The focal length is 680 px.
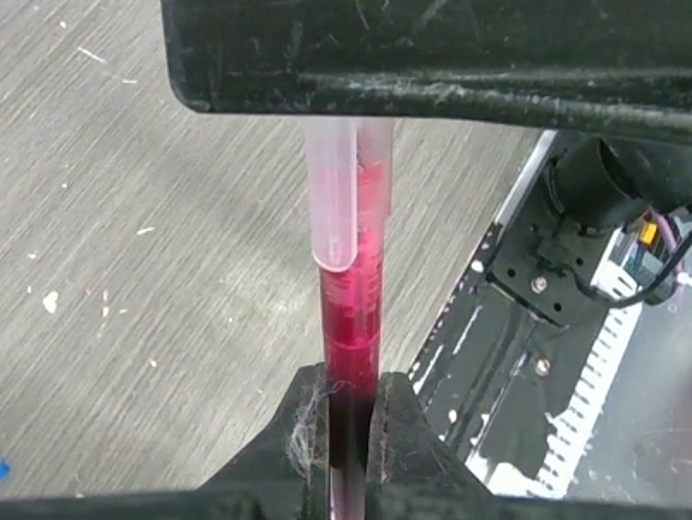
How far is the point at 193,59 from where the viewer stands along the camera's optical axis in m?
0.06

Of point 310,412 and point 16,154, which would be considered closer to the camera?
point 310,412

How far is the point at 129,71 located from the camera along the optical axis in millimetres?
415

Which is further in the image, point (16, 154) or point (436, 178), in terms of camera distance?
point (436, 178)

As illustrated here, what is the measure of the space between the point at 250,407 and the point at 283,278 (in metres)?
0.08

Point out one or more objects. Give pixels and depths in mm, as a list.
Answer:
- red pen [352,298]: 105 mm

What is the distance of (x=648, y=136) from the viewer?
2.60 inches

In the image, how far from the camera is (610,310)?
472mm

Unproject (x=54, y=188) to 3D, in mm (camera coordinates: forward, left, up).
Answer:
(380, 163, 39)

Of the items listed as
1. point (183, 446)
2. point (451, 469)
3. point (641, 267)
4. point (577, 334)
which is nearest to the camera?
point (451, 469)

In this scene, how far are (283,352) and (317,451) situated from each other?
300mm

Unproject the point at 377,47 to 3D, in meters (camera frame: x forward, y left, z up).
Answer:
(0.065, -0.003, 0.020)

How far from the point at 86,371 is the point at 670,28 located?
0.34 metres

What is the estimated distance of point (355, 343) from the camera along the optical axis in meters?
0.11

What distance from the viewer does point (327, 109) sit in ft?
0.22

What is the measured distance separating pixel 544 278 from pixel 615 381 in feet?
0.29

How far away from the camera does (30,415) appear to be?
341mm

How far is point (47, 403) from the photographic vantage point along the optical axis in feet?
1.13
